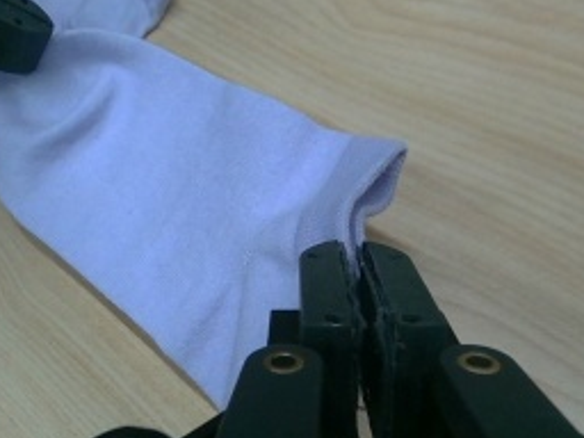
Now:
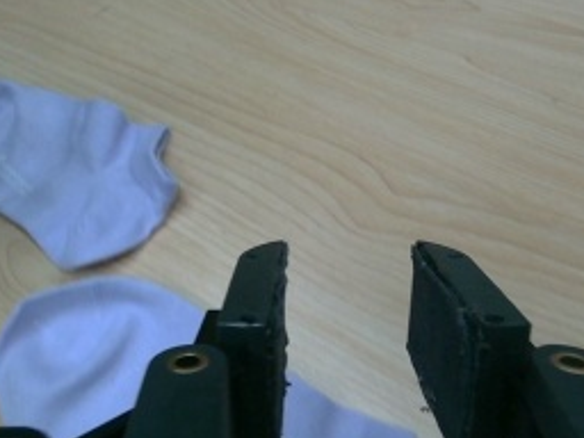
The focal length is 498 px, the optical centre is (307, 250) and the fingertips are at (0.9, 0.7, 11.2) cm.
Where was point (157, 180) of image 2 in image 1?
out of view
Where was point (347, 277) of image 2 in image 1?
[337, 71]
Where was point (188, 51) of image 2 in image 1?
out of view
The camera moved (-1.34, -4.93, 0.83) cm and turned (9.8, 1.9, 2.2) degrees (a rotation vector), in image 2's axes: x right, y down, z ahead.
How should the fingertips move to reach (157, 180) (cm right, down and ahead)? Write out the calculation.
In image 1: out of view, so can't triangulate
Depth by eye: about 24.0 cm
Right of the camera = (x - centre x) * depth / focal length = (157 - 307) * 24.0 / 498 = -7.2 cm
Down from the camera = (y - centre y) * depth / focal length = (180 - 250) * 24.0 / 498 = -3.4 cm
Offset = (right, down, depth) - fingertips = (-7.2, -3.4, 24.0) - (0.9, 0.7, 11.2) = (-8.1, -4.1, 12.8) cm
Would closing now pinch that exact spot? no
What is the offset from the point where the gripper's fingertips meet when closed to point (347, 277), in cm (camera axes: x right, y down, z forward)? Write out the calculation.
In image 1: (337, 71)
Lens distortion: small
Without the rotation = (337, 71) rotated by (-9.8, -1.9, -2.2) degrees = (314, 162)
Disparity in y = 162 - 277 = -115 px
Pixels from centre = 162 - 250 = -88 px
Depth = (focal length * move down - pixels from centre * move ahead) / disparity = (498 * (-4.93) - (-88) * 0.83) / (-115) = (-2455.14 - (-73.04)) / (-115) = -2382.1 / (-115) = 20.7 cm
Right of the camera = (x - centre x) * depth / focal length = (347 - 307) * 20.7 / 498 = 1.7 cm
Down from the camera = (y - centre y) * depth / focal length = (277 - 250) * 20.7 / 498 = 1.1 cm
Offset = (right, down, depth) - fingertips = (1.7, 1.1, 20.7) - (0.9, 0.7, 11.2) = (0.8, 0.4, 9.5) cm
Would closing now pinch that exact spot? no
